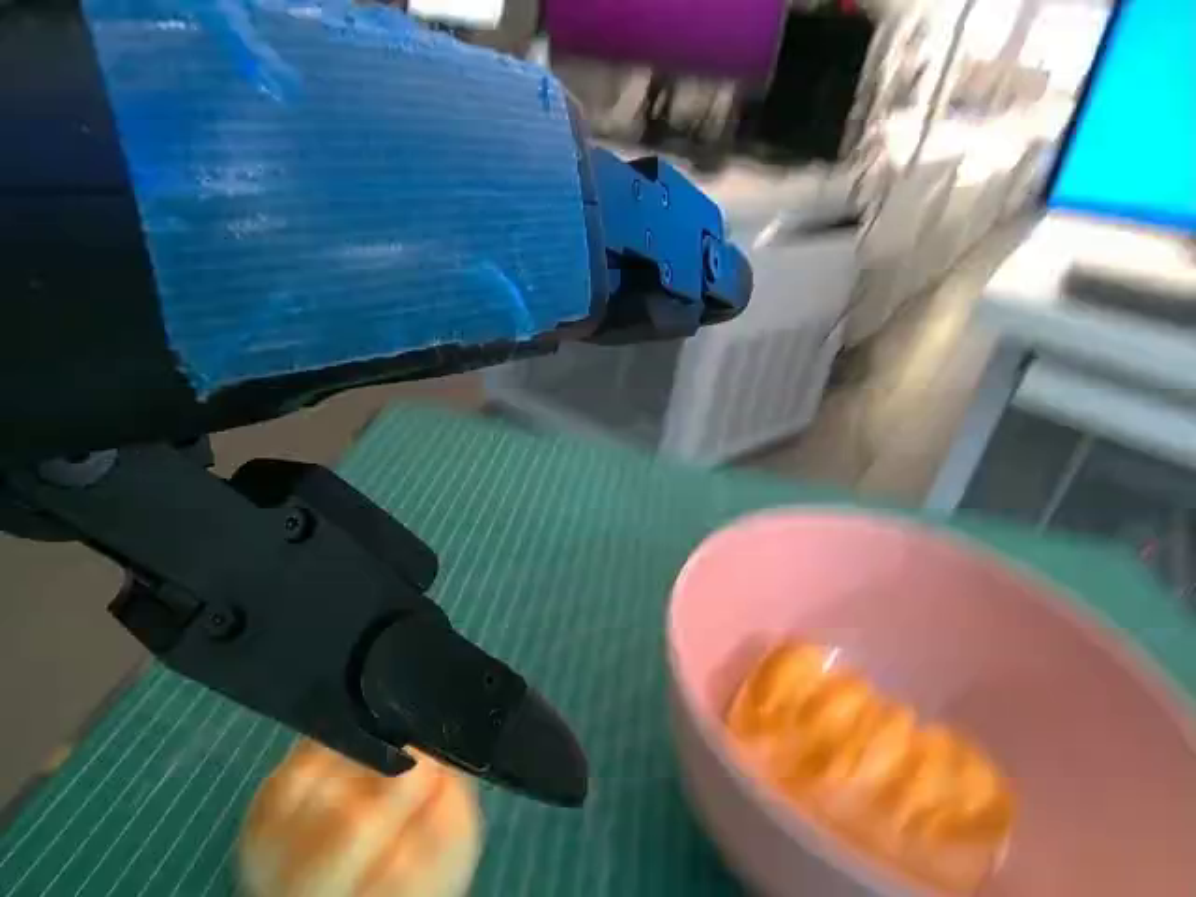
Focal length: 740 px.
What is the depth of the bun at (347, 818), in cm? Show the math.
True size ≈ 7.7 cm
Endpoints: (243, 818), (481, 818)
Apparent size = 481 - 243 = 238 px
Distance from the camera = focal length × true size / apparent size = 740 × 7.7 / 238 = 23.9 cm
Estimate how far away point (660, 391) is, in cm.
176.7
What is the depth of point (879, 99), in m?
1.787
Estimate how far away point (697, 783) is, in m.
0.244
